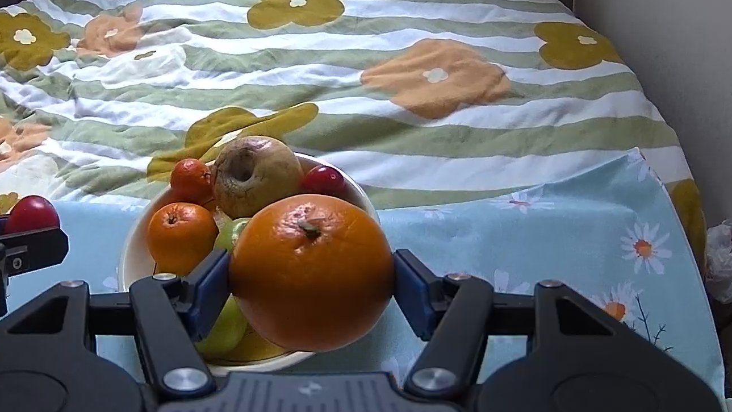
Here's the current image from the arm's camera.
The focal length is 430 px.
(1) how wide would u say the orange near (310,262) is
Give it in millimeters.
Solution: About 49 mm.
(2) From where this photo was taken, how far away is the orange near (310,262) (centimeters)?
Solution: About 11.6 cm.
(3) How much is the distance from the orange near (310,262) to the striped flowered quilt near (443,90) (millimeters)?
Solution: About 683 mm.
